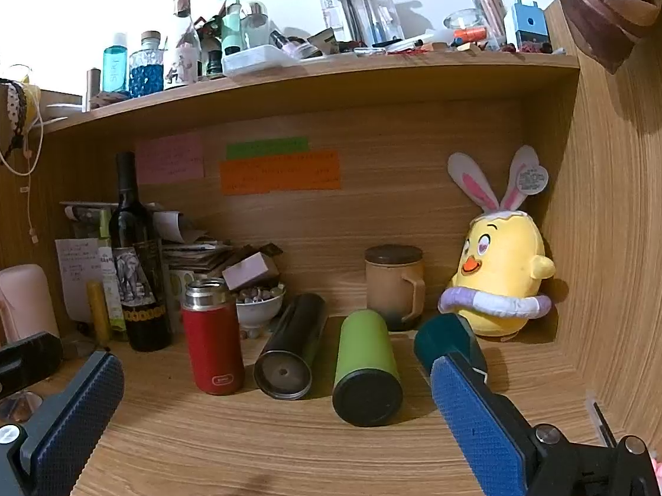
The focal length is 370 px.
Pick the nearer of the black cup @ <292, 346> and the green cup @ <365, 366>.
the green cup
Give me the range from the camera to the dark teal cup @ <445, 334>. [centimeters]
approx. 35.7 centimeters
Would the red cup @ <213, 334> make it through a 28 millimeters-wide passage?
no
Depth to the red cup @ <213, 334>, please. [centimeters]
approx. 37.7 centimeters
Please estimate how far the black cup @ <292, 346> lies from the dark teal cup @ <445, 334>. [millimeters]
approx. 167 millimeters
